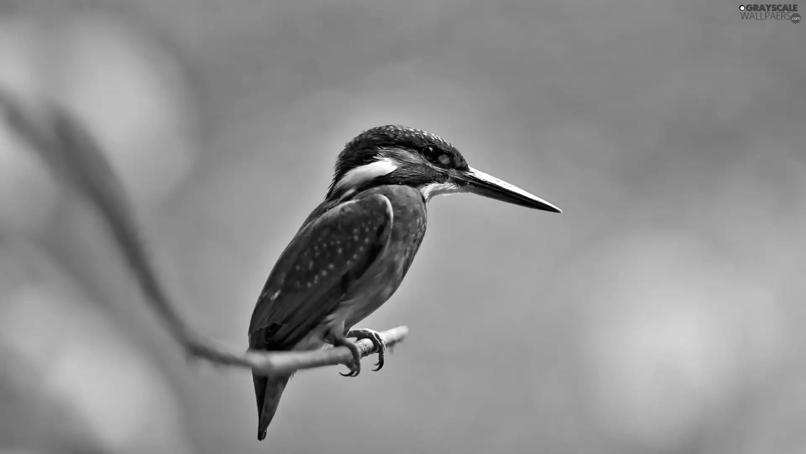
The kingfisher is at a depth of 37.0 cm.
